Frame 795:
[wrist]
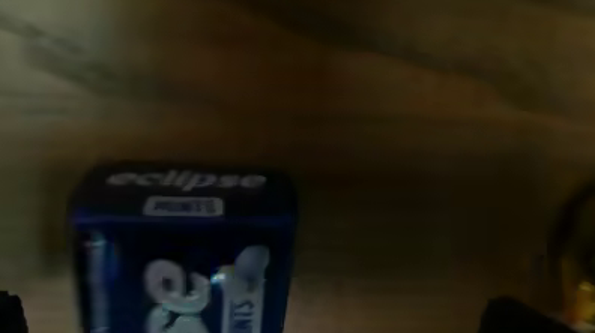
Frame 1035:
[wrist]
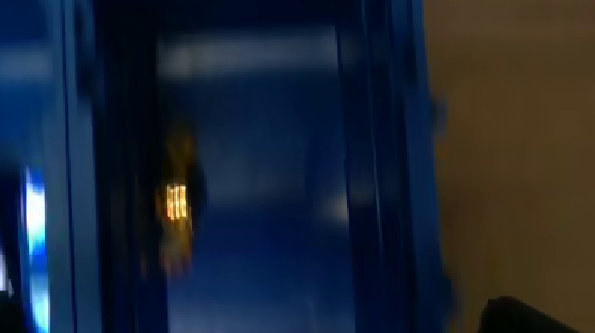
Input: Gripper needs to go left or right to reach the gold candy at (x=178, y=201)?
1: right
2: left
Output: 2: left
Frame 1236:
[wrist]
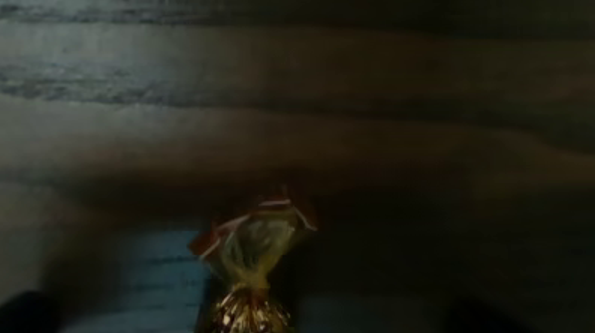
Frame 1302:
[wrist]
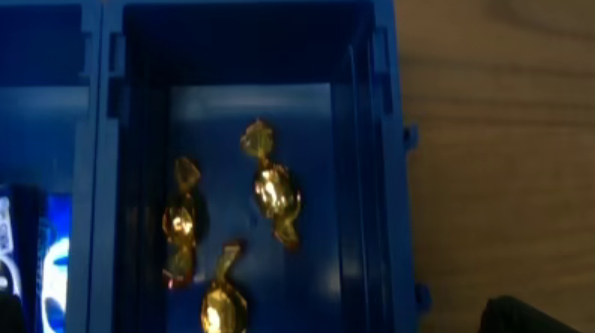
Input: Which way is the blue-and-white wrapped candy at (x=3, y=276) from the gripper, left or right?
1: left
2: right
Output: 1: left
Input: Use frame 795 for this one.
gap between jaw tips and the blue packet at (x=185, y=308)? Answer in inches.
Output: 0.6 inches
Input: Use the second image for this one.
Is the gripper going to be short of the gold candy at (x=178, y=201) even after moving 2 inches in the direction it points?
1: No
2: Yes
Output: 2: Yes
